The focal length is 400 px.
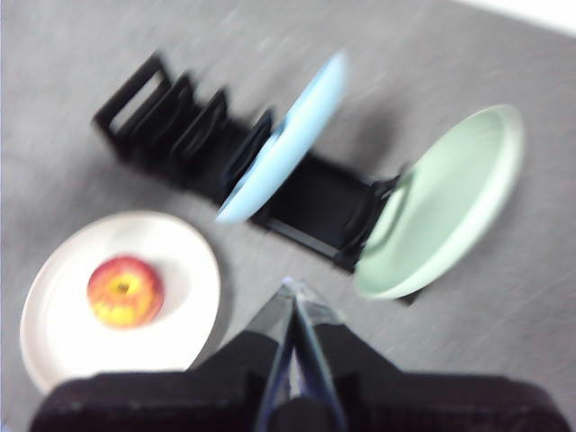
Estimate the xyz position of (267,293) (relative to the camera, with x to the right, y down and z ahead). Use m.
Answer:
(-0.030, 0.086, 0.444)

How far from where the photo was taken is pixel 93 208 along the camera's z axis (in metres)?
0.50

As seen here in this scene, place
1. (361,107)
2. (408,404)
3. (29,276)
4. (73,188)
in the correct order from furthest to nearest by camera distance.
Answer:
(361,107) → (73,188) → (29,276) → (408,404)

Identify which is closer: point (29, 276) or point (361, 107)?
point (29, 276)

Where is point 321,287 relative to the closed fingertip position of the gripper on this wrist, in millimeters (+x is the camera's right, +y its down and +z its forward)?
(29, 54, 311)

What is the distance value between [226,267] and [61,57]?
43.6 centimetres

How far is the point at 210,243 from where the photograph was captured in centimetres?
47.2

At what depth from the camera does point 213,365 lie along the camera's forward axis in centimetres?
7.9

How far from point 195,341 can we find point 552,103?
542 mm

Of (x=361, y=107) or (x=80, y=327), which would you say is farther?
(x=361, y=107)

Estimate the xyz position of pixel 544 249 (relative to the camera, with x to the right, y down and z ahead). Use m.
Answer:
(0.277, 0.039, 0.454)

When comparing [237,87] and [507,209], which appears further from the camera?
[237,87]

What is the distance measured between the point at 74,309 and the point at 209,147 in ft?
0.79

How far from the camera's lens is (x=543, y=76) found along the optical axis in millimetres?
570

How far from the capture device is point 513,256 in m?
0.45

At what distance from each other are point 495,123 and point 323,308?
30.4 centimetres

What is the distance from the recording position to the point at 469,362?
404mm

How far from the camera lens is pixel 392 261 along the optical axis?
1.280 feet

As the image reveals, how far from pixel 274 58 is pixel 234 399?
607 millimetres

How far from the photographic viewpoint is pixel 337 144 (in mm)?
530

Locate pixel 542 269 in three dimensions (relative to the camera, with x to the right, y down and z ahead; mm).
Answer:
(269, 59, 444)

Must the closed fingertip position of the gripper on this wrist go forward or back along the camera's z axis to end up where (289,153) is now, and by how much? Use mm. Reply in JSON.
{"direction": "forward", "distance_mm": 186}

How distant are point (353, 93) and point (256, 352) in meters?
0.53

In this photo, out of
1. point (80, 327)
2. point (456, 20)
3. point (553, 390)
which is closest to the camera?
point (553, 390)

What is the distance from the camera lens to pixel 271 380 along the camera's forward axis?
82mm

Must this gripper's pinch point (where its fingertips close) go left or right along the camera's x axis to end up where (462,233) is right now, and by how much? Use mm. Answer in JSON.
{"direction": "right", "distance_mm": 117}

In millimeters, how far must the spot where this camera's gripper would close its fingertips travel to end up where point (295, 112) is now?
213
